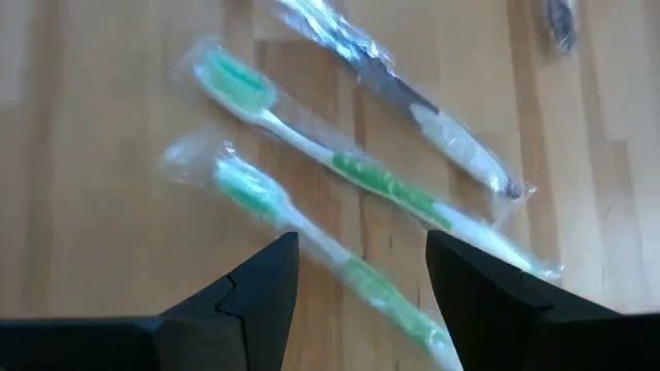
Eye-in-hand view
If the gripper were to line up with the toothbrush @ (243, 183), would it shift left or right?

left

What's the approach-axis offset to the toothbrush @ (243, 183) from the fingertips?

2.7 centimeters

